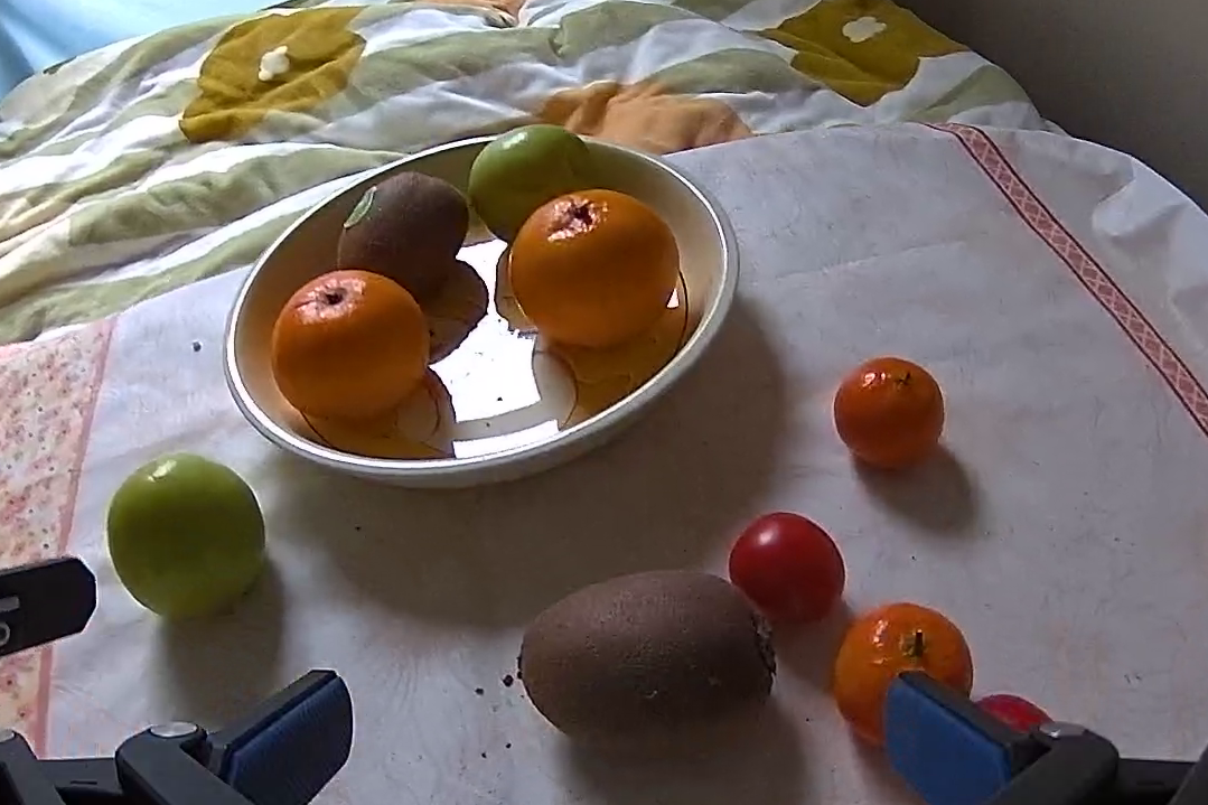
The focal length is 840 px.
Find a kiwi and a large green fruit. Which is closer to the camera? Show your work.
Kiwi: pixel (652, 649), depth ~ 20.3 cm
Large green fruit: pixel (185, 527), depth ~ 23.5 cm
Depths: 20.3 < 23.5
Closer: kiwi
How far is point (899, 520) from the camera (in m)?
0.258
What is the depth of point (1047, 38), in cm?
85.8
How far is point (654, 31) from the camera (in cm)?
79.3
